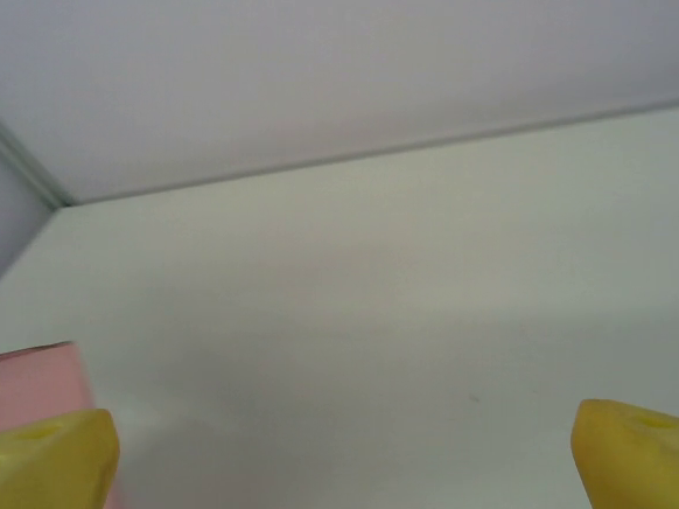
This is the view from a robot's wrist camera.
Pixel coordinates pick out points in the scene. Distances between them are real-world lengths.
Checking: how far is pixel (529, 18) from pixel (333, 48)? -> Around 8.1 inches.
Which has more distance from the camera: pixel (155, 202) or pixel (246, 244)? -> Pixel (155, 202).
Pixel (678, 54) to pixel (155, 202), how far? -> Around 27.0 inches.
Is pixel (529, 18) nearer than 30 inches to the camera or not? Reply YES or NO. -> YES.
